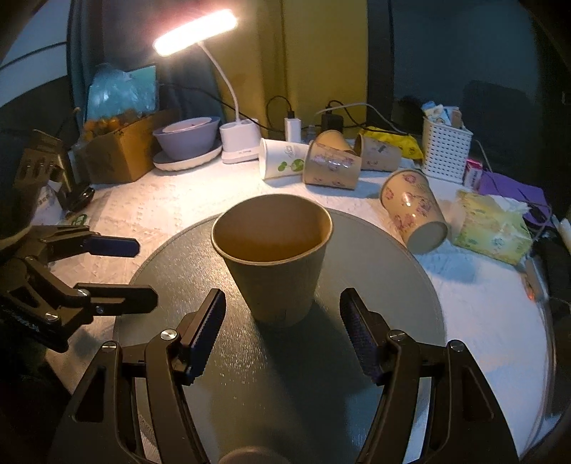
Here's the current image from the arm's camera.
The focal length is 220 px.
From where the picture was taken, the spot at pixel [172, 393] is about 1.8 inches away.
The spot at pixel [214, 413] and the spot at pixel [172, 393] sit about 4.0 inches from each other.
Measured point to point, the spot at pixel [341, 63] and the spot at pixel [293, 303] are 18.2 inches apart.
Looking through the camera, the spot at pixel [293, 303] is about 5.5 inches away.
